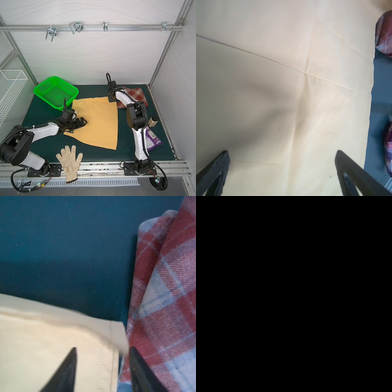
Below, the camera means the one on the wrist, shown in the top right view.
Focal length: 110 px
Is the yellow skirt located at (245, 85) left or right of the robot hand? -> left
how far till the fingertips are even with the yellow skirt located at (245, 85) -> 3.5 centimeters
